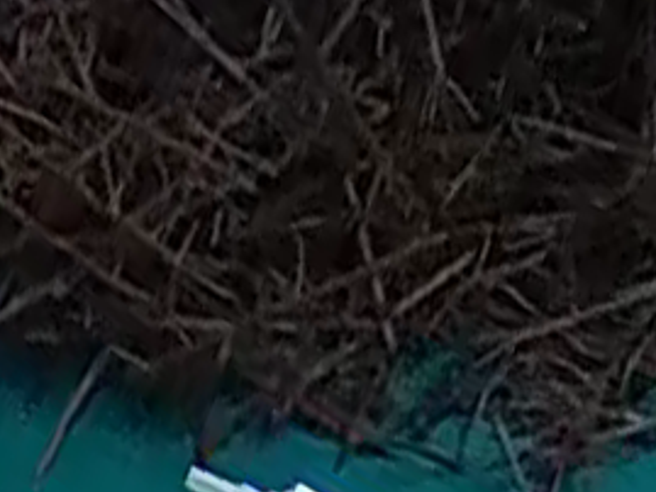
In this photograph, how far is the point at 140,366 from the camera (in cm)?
66.8

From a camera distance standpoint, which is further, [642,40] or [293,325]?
[642,40]

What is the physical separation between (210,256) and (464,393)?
0.12 meters

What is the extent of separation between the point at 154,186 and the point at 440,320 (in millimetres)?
128

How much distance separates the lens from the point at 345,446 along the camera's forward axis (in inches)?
26.20

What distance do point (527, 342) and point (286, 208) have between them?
0.12 meters

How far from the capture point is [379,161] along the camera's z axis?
0.67 metres

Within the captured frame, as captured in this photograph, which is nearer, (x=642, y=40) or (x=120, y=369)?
(x=120, y=369)

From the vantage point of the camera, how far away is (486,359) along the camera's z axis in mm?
691

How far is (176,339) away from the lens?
2.187 feet

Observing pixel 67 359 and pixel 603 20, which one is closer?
pixel 67 359

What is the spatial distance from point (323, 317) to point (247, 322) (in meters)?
0.03

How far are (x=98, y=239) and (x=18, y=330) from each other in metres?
0.05

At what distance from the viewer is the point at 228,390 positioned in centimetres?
66.8

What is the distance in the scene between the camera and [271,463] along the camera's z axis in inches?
26.29

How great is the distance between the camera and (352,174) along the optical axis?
673 millimetres

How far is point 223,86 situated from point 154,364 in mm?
112

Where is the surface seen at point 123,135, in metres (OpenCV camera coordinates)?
(-0.078, -0.042, 0.651)

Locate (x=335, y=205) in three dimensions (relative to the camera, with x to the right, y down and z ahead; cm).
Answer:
(0.3, -1.6, 67.7)

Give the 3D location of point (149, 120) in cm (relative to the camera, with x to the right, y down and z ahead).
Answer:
(-6.9, -4.9, 66.1)

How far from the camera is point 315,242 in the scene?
0.68 meters
